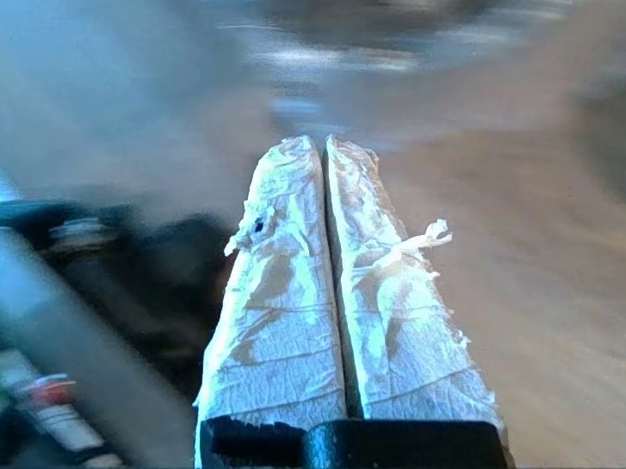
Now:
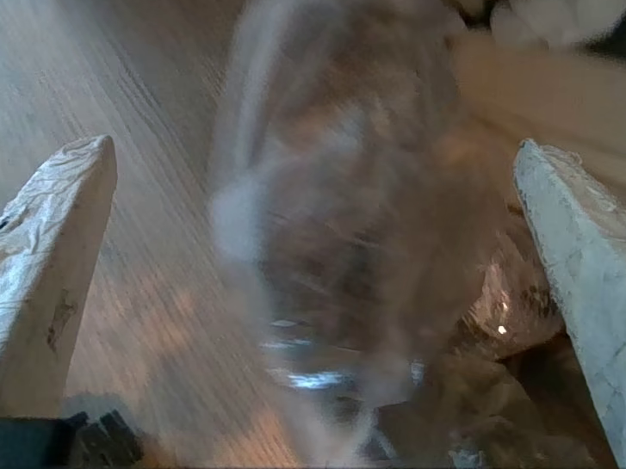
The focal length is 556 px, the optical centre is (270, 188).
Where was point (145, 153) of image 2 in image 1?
[172, 17]
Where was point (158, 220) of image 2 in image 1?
[199, 67]
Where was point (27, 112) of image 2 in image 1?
[75, 18]
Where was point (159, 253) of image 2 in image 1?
[208, 93]
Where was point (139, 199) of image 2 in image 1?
[179, 56]
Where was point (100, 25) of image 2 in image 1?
out of view
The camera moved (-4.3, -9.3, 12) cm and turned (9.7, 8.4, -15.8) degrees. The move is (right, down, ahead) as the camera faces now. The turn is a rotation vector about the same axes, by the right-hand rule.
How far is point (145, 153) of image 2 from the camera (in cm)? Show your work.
In image 1: (172, 17)
Lens distortion: small
With the camera's turn undone = (172, 17) rotated by (-9.7, -8.4, 15.8) degrees = (130, 80)
Parallax in y = 80 − 153 = -73 px
Pixels from centre = 80 − 188 = -108 px
Depth = (focal length × move down − pixels from centre × move ahead) / parallax = (556 × (-9.3) − (-108) × 12) / (-73) = (-5170.8 − (-1296)) / (-73) = -3874.8 / (-73) = 53.1 cm
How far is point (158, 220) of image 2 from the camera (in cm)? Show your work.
In image 1: (199, 67)
Lens distortion: small
With the camera's turn undone = (199, 67) rotated by (-9.7, -8.4, 15.8) degrees = (141, 134)
Parallax in y = 134 − 220 = -86 px
Pixels from centre = 134 − 188 = -54 px
Depth = (focal length × move down − pixels from centre × move ahead) / parallax = (556 × (-9.3) − (-54) × 12) / (-86) = (-5170.8 − (-648)) / (-86) = -4522.8 / (-86) = 52.6 cm
